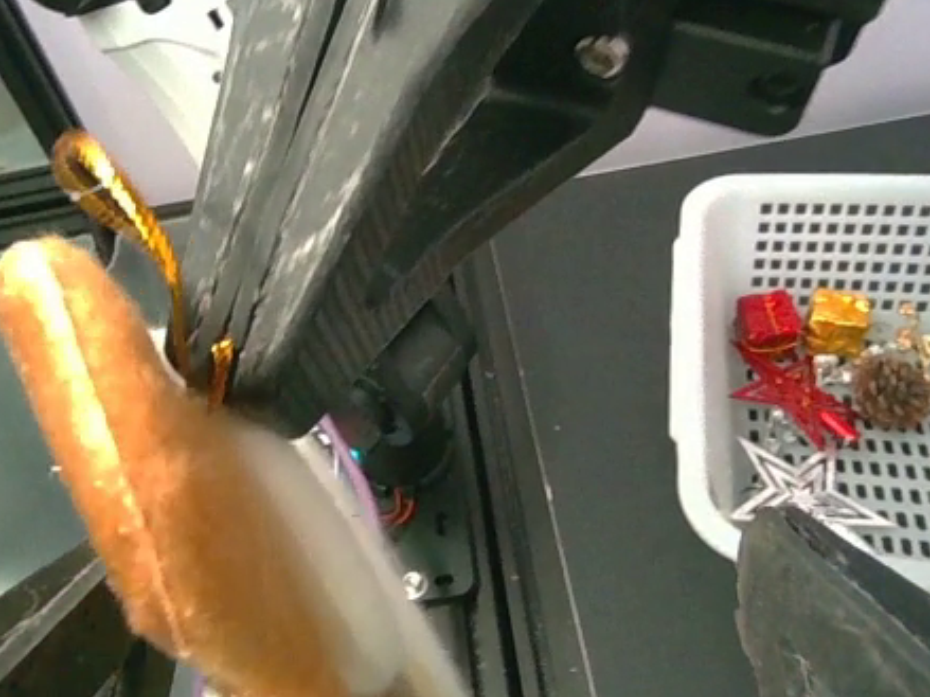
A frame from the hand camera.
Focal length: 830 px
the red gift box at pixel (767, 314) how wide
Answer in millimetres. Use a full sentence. Measured across, the red gift box at pixel (767, 314) comes to 40 mm.
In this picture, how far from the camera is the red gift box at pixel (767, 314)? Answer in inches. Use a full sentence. The red gift box at pixel (767, 314) has a depth from the camera of 21.1 in.
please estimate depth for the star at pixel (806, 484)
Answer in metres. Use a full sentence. Looking through the camera, the star at pixel (806, 484) is about 0.474 m away.
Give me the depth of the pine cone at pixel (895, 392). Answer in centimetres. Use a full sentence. The range from the camera to the pine cone at pixel (895, 392) is 48.0 cm.
